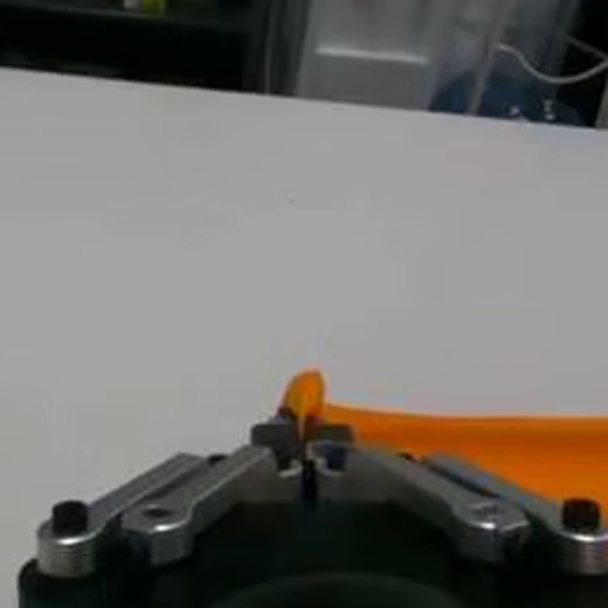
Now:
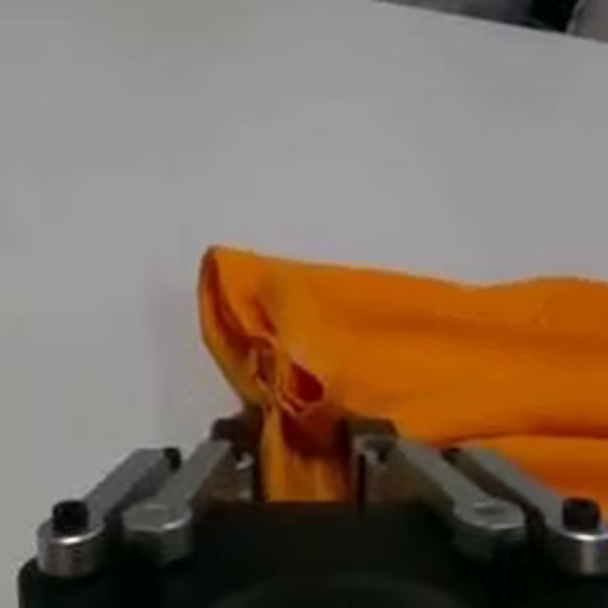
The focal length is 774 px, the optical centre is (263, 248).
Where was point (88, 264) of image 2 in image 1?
out of view
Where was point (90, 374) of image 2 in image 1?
out of view
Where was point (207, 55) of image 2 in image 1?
[240, 308]
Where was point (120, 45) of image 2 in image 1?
[105, 309]
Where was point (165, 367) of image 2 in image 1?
out of view
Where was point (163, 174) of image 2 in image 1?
out of view
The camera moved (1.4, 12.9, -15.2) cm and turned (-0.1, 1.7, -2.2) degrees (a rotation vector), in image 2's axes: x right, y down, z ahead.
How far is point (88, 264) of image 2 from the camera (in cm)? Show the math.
Same point in image 1: out of view, so can't triangulate
Estimated depth: about 26.8 cm
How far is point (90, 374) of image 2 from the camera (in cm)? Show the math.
Same point in image 1: out of view, so can't triangulate
Estimated depth: about 22.7 cm
